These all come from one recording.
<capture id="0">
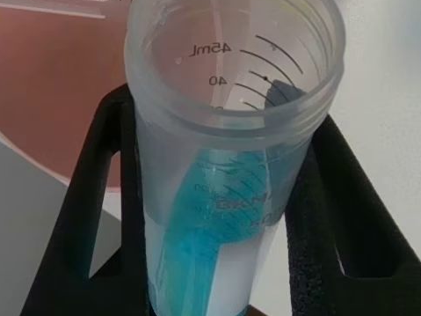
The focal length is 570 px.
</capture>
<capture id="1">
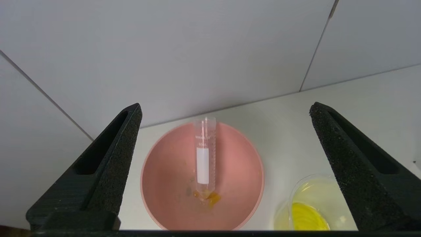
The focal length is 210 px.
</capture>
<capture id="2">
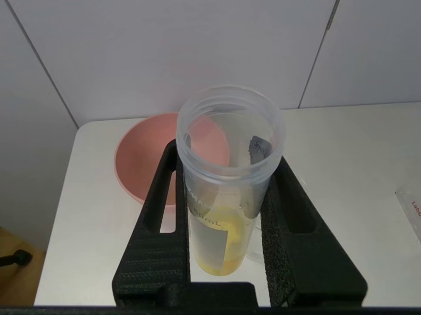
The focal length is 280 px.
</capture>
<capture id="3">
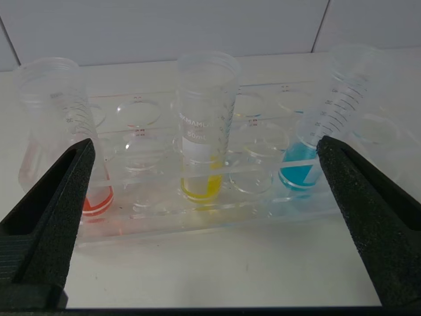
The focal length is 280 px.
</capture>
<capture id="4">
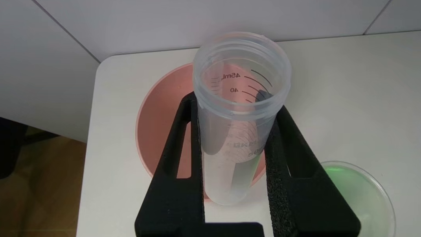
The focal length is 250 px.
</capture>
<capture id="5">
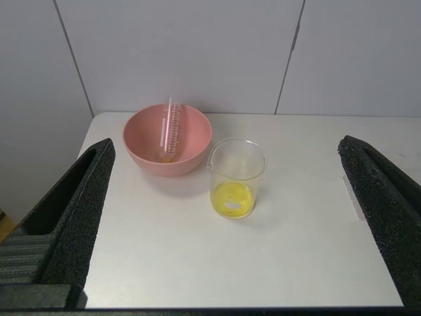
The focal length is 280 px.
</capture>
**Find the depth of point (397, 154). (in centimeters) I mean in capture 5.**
56.0

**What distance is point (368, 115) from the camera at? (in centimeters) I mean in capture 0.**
24.8

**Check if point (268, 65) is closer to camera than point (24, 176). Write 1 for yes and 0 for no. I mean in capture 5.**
1

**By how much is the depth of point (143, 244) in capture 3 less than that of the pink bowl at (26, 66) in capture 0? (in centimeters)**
6.1

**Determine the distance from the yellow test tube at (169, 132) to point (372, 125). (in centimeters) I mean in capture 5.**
43.7

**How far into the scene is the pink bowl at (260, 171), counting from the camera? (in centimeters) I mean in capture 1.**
25.0

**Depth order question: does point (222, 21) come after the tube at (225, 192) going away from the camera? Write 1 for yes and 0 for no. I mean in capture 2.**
1

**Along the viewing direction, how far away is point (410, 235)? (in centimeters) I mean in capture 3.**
7.6

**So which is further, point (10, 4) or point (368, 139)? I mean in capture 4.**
point (368, 139)

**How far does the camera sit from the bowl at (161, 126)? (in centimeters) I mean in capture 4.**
30.4

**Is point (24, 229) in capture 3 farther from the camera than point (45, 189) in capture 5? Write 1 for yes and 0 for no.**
0

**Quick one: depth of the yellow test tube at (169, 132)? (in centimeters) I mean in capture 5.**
50.1

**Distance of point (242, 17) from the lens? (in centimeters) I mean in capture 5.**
46.6

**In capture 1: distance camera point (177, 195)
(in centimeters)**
30.0

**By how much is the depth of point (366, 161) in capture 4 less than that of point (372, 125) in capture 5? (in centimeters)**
30.2

